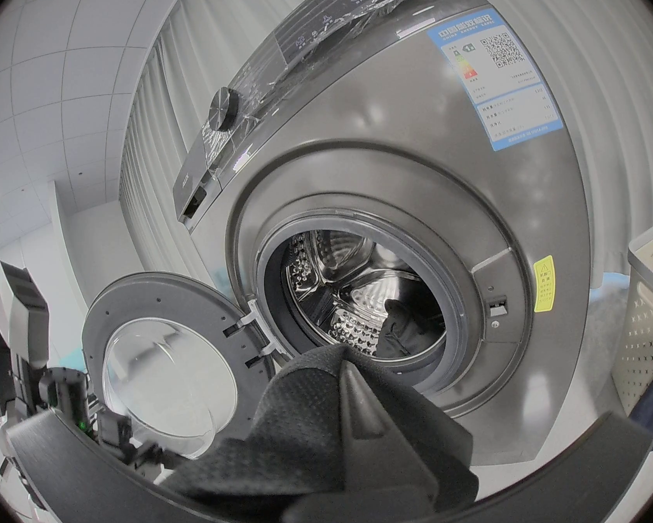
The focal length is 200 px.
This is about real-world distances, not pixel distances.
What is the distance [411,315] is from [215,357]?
1.365 ft

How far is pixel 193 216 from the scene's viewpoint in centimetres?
36.0

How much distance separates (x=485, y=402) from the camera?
0.641ft

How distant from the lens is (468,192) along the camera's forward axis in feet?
0.448

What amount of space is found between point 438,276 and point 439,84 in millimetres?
166

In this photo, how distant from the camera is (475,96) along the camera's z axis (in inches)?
3.92

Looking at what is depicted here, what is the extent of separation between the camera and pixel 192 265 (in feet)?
5.319

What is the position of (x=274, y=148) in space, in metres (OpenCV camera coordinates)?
(-0.057, -0.126, 0.202)

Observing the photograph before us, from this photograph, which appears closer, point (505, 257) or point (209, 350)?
point (505, 257)

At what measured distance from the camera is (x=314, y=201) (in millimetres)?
221

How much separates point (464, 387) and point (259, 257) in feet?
1.132

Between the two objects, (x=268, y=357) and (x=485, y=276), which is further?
(x=268, y=357)

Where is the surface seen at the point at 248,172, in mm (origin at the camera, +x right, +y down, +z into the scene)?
(-101, -114, 237)

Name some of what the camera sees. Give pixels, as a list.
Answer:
- cloth [295,422]

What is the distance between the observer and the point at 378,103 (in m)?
0.137

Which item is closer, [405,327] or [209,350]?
[209,350]

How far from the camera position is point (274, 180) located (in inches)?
9.16

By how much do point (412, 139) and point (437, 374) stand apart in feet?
0.886
